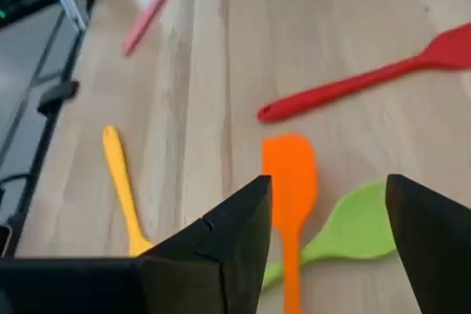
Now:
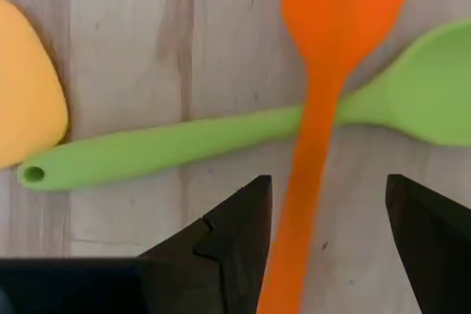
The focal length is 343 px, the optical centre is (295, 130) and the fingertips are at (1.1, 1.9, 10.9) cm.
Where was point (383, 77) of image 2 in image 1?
[322, 231]
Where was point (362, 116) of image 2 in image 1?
[317, 255]
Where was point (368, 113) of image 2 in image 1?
[319, 253]
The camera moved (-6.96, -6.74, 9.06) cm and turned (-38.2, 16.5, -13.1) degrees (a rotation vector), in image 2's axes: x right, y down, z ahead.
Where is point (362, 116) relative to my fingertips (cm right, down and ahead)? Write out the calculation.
Same point in image 1: (317, 255)
Lens distortion: small
Without the rotation = (317, 255) rotated by (38.2, -16.5, 13.1) degrees = (212, 7)
Disparity in x = 212 − 362 = -150 px
Pixels from centre = 212 − 295 = -83 px
Depth = (focal length × move right − pixels from centre × move ahead) / disparity = (343 × (-6.96) − (-83) × 9.06) / (-150) = (-2387.28 − (-751.98)) / (-150) = -1635.3 / (-150) = 10.9 cm
Right of the camera = (x − centre x) × depth / focal length = (362 − 295) × 10.9 / 343 = 2.1 cm
Down from the camera = (y − centre y) × depth / focal length = (116 − 130) × 10.9 / 343 = -0.4 cm
From the fingertips = (right, down, depth) − fingertips = (2.1, -0.4, 10.9) − (1.1, 1.9, 10.9) = (1.0, -2.3, 0.0) cm
Between the fingers? no
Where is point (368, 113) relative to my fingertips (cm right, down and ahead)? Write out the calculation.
Same point in image 1: (319, 253)
Lens distortion: small
Without the rotation = (319, 253) rotated by (38.2, -16.5, 13.1) degrees = (214, 6)
Disparity in x = 214 − 368 = -154 px
Pixels from centre = 214 − 295 = -81 px
Depth = (focal length × move right − pixels from centre × move ahead) / disparity = (343 × (-6.96) − (-81) × 9.06) / (-154) = (-2387.28 − (-733.86)) / (-154) = -1653.42 / (-154) = 10.7 cm
Right of the camera = (x − centre x) × depth / focal length = (368 − 295) × 10.7 / 343 = 2.3 cm
Down from the camera = (y − centre y) × depth / focal length = (113 − 130) × 10.7 / 343 = -0.5 cm
From the fingertips = (right, down, depth) − fingertips = (2.3, -0.5, 10.7) − (1.1, 1.9, 10.9) = (1.2, -2.4, -0.2) cm
Between the fingers? no
